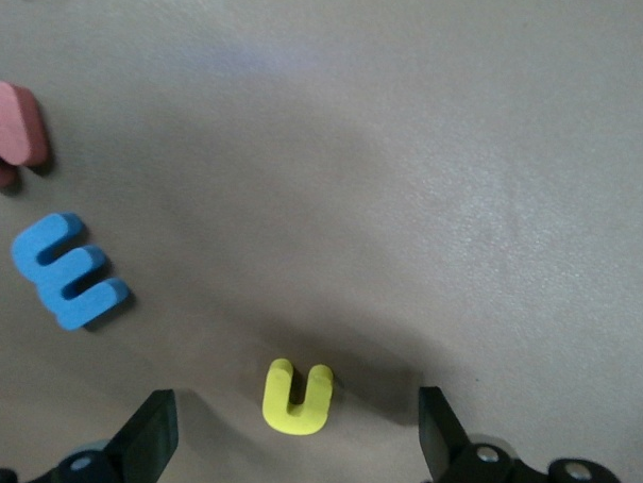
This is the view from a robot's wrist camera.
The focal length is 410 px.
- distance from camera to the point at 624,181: 135 mm
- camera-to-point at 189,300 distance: 145 mm
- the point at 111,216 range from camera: 141 mm
